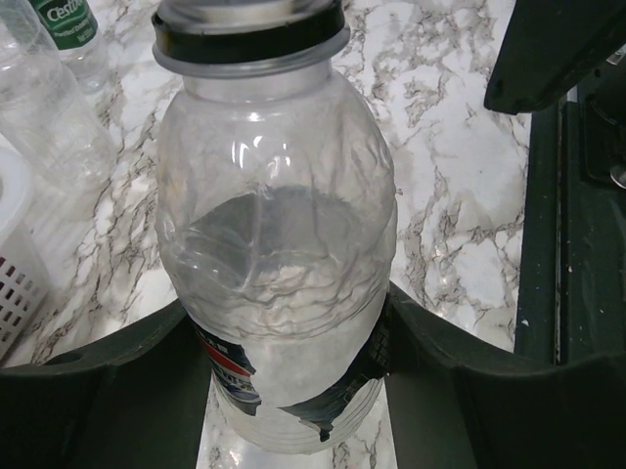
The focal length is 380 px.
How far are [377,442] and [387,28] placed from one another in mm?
434

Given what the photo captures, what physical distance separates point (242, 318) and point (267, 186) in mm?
26

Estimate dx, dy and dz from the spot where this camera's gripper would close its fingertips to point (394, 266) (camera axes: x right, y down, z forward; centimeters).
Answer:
(6.8, 0.2, 14.9)

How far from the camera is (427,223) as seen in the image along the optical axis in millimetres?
319

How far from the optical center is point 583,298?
0.967 ft

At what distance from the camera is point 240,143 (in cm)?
6.4

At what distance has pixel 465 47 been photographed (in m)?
0.439

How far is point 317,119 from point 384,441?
9.12 inches

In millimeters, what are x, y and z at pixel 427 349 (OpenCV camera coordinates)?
(24, 24, 82)

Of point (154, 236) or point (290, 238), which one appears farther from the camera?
point (154, 236)

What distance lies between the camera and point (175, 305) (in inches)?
4.46

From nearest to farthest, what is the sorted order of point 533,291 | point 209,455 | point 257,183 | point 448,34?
point 257,183 < point 209,455 < point 533,291 < point 448,34

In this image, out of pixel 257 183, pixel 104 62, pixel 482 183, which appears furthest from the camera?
pixel 104 62

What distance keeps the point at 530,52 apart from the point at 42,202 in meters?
0.361

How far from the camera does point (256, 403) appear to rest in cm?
9.8

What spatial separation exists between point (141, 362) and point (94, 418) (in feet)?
0.055

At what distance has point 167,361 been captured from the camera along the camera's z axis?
0.308 feet

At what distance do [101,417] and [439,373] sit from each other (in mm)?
62

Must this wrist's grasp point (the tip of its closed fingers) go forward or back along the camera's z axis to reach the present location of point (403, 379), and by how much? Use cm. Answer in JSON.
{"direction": "back", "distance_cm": 4.5}

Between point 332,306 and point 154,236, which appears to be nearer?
point 332,306

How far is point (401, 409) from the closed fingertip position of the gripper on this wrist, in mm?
59

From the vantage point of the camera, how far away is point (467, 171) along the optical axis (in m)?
0.348

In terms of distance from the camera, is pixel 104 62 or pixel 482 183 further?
pixel 104 62

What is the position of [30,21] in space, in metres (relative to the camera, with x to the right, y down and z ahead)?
(-0.166, -0.127, 0.222)

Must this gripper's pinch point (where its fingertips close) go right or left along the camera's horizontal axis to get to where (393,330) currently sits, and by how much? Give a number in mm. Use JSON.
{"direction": "right", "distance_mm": 30}

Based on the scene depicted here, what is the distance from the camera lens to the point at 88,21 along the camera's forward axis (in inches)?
13.11

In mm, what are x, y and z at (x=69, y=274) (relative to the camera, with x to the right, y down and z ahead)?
(-184, 26, 285)
